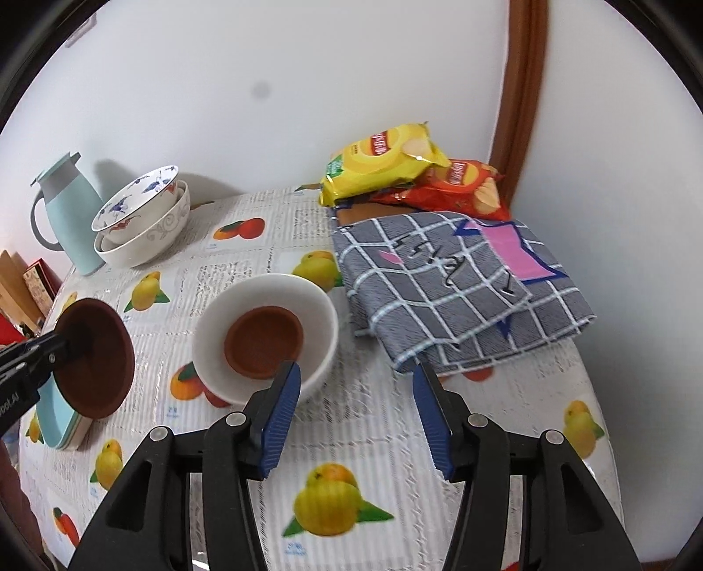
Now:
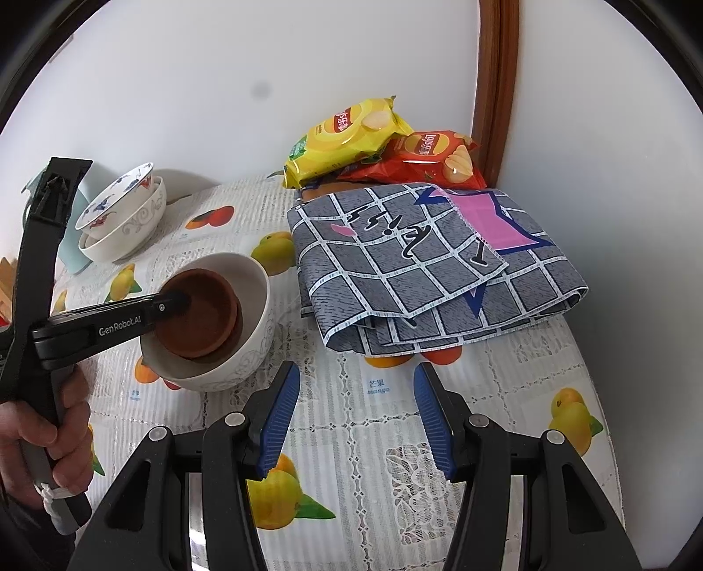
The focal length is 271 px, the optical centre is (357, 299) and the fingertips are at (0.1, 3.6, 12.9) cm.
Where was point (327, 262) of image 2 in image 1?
[386, 290]
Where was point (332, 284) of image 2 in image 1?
[395, 313]
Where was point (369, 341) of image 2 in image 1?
[421, 362]
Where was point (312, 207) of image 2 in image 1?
[358, 231]
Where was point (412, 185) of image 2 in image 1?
[446, 214]
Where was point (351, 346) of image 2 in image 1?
[409, 368]
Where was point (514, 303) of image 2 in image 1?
[536, 329]
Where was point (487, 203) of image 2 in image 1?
[512, 235]
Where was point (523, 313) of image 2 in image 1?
[543, 338]
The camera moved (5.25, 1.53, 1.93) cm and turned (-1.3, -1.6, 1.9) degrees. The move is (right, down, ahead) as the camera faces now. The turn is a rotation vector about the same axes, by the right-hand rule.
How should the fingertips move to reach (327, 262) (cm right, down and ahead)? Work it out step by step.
Match in image 1: (386, 290)
Lens distortion: small
With the camera's turn undone = (386, 290) rotated by (1.3, 1.6, -1.9) degrees = (393, 283)
Disparity in x = 393 - 327 = 66 px
Pixels from centre = 393 - 357 = 36 px
Depth = (focal length * move right - pixels from centre * move ahead) / disparity = (271 * 5.25 - 36 * 1.93) / 66 = (1422.75 - 69.48) / 66 = 1353.27 / 66 = 20.5 cm
Right of the camera = (x - centre x) * depth / focal length = (327 - 357) * 20.5 / 271 = -2.3 cm
Down from the camera = (y - centre y) * depth / focal length = (262 - 299) * 20.5 / 271 = -2.8 cm
From the fingertips = (right, down, depth) - fingertips = (-2.3, -2.8, 20.5) - (0.1, 3.6, 12.9) = (-2.4, -6.4, 7.6) cm
Would closing now pinch that exact spot? no
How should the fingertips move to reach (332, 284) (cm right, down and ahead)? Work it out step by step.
Match in image 1: (395, 313)
Lens distortion: small
With the camera's turn undone = (395, 313) rotated by (1.3, 1.6, -1.9) degrees = (403, 305)
Disparity in x = 403 - 332 = 71 px
Pixels from centre = 403 - 357 = 46 px
Depth = (focal length * move right - pixels from centre * move ahead) / disparity = (271 * 5.25 - 46 * 1.93) / 71 = (1422.75 - 88.78) / 71 = 1333.97 / 71 = 18.8 cm
Right of the camera = (x - centre x) * depth / focal length = (332 - 357) * 18.8 / 271 = -1.7 cm
Down from the camera = (y - centre y) * depth / focal length = (284 - 299) * 18.8 / 271 = -1.0 cm
From the fingertips = (right, down, depth) - fingertips = (-1.7, -1.0, 18.8) - (0.1, 3.6, 12.9) = (-1.8, -4.6, 5.9) cm
Would closing now pinch that exact spot? no
